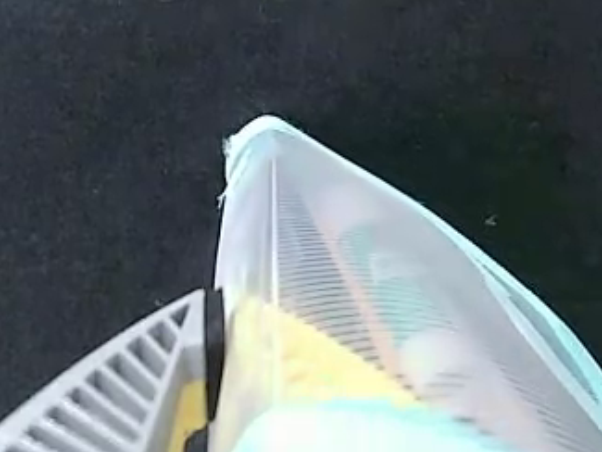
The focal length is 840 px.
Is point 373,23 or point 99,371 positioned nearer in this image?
point 99,371

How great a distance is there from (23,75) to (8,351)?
0.06 metres

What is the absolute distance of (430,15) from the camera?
0.650 feet

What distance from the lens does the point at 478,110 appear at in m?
0.20

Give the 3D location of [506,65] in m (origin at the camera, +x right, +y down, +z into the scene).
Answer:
(0.049, -0.039, 0.203)

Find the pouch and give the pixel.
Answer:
[401, 306]

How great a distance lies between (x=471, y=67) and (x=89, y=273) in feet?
0.34

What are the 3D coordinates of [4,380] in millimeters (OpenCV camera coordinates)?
(-70, 36, 198)

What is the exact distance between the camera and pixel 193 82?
0.19 metres

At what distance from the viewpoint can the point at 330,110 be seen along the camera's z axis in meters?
0.20

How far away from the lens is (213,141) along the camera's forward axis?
0.643 ft

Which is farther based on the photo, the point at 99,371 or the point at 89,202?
the point at 89,202

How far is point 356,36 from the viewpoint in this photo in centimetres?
19.7

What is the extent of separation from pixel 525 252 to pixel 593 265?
0.02 metres

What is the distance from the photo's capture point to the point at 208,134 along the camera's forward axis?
195 mm

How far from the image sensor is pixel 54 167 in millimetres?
192
